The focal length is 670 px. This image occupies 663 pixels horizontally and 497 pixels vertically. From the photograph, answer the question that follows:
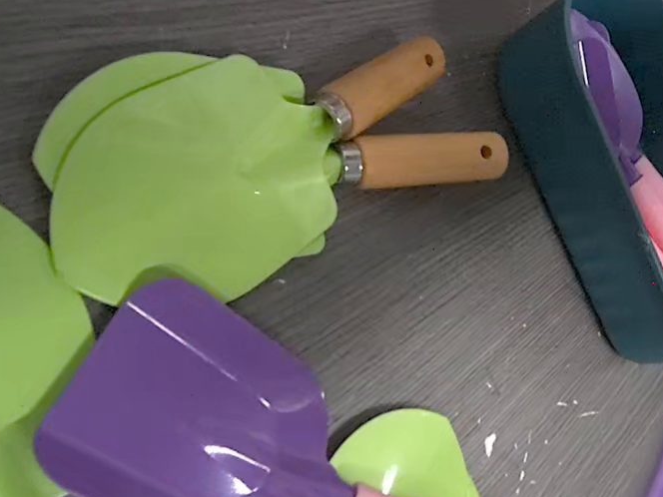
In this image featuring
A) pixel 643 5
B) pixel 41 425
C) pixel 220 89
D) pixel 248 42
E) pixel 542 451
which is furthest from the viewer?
pixel 643 5

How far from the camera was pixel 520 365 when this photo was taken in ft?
1.148

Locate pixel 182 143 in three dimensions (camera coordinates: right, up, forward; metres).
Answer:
(-0.045, 0.033, 0.253)

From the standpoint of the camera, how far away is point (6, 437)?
0.703ft

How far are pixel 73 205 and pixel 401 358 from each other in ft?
0.451

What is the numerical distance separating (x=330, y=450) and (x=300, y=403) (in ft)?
0.092

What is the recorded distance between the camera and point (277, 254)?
10.61 inches

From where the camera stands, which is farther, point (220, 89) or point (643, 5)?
point (643, 5)

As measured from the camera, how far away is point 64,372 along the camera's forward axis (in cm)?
22.6

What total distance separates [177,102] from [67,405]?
97mm

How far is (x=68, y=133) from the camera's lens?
241mm

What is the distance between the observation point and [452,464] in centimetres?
29.3

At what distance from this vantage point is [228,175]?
0.258m

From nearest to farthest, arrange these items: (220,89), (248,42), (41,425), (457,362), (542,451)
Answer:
(41,425)
(220,89)
(248,42)
(457,362)
(542,451)

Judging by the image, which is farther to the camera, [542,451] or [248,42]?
[542,451]

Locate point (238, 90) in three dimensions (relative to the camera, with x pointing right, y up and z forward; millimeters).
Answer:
(-30, 54, 268)

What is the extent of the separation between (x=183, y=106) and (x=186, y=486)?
0.384 feet

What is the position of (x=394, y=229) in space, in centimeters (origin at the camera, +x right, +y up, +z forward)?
(3.1, 0.9, 31.9)

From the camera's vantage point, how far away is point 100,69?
0.249 meters

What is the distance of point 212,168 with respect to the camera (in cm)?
25.6

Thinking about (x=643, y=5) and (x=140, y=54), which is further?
(x=643, y=5)

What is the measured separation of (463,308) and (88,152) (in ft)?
0.572

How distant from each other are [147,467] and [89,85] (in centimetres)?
11.3
